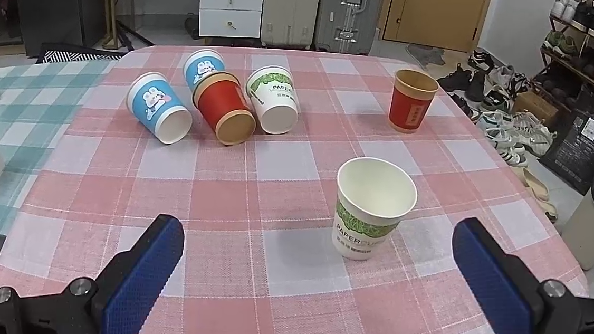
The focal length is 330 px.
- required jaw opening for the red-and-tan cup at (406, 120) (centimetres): 6.1
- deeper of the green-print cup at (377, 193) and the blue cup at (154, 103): blue cup
